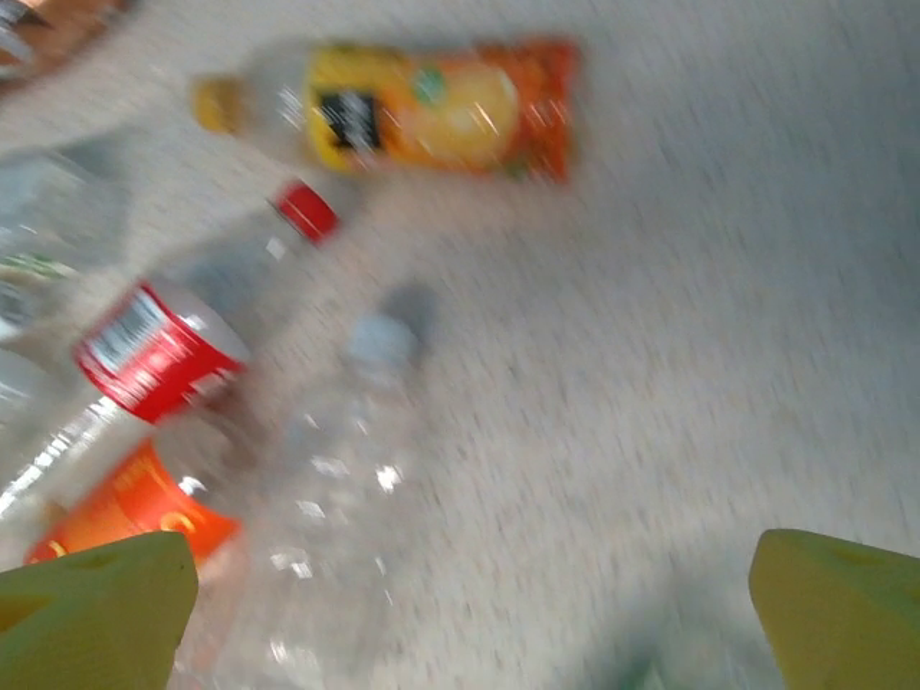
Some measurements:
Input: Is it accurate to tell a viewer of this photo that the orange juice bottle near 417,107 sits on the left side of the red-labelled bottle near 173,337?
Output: no
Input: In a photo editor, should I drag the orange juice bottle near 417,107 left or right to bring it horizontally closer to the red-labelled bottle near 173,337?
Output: left
